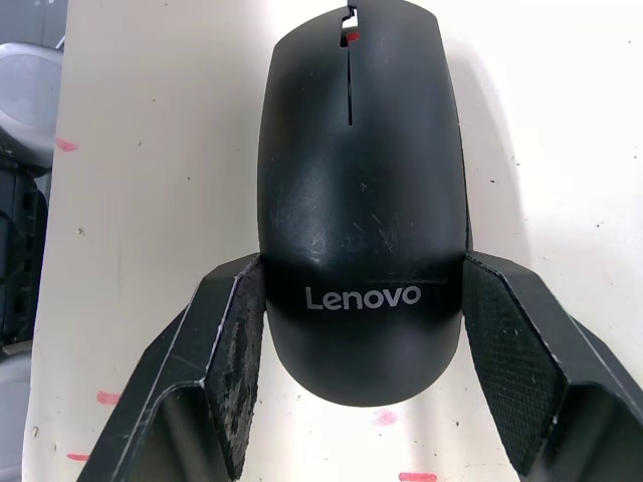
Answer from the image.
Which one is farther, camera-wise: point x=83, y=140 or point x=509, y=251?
Point x=83, y=140
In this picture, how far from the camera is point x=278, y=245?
3.7 in
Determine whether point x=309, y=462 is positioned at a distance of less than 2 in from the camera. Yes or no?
No
